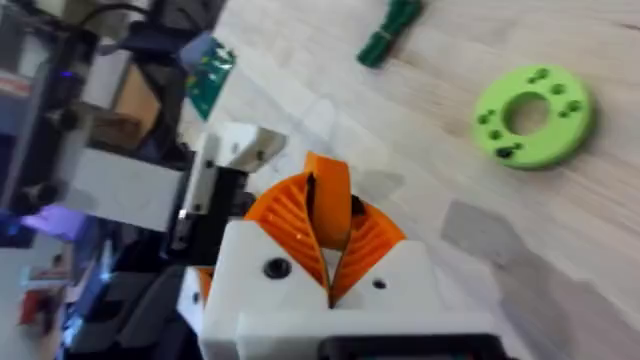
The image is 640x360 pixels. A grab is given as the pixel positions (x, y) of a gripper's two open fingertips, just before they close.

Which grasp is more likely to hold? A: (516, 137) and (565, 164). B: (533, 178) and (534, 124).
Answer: B

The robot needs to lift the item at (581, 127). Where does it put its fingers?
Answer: [[505, 174], [526, 122]]

